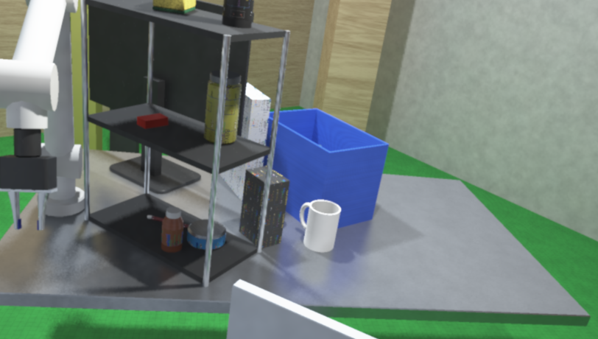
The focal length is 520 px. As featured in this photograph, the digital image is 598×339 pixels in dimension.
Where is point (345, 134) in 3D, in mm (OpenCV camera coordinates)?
(129, -98, 1460)

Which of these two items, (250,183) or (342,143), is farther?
(342,143)

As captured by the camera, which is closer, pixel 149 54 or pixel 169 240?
pixel 169 240

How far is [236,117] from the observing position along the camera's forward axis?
106.3 cm

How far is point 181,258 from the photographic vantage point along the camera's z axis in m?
1.105

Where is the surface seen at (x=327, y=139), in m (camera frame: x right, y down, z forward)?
(0.083, -0.087, 1.524)

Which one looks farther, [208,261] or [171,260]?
[171,260]

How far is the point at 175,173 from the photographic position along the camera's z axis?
4.898ft

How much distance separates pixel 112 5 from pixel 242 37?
0.286 meters

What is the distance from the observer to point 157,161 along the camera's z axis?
56.81 inches

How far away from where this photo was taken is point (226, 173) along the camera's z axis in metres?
1.500

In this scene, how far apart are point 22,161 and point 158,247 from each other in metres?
0.356

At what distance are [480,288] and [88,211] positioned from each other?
913mm

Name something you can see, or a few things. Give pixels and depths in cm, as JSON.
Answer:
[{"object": "bottle", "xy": [172, 231], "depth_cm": 109.9}, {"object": "can", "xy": [200, 234], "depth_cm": 113.6}, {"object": "block", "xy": [152, 121], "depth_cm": 110.3}, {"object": "box", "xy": [255, 205], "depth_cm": 119.1}]

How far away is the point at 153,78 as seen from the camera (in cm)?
137.4

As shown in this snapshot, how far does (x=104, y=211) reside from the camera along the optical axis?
48.68 inches

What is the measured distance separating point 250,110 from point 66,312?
1.102 metres

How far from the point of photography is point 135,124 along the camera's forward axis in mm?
1109
